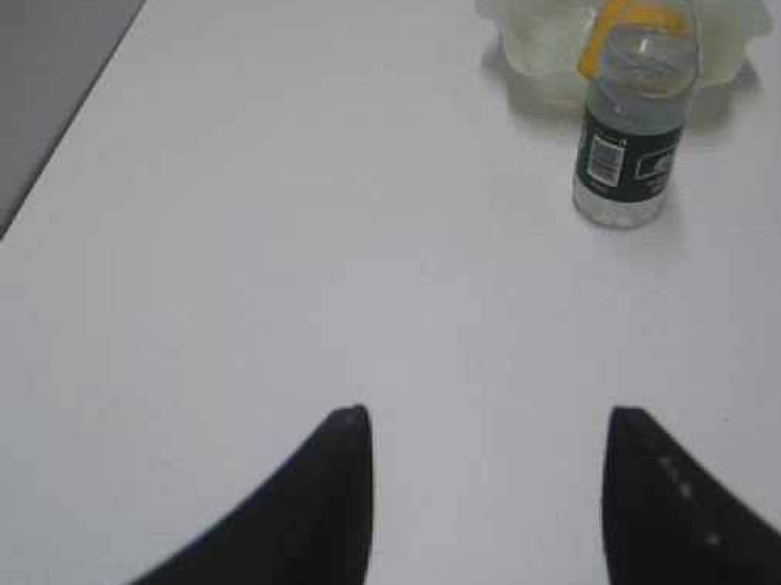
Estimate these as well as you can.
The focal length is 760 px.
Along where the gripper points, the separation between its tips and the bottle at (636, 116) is 31.6 cm.
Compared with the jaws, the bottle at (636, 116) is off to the right.
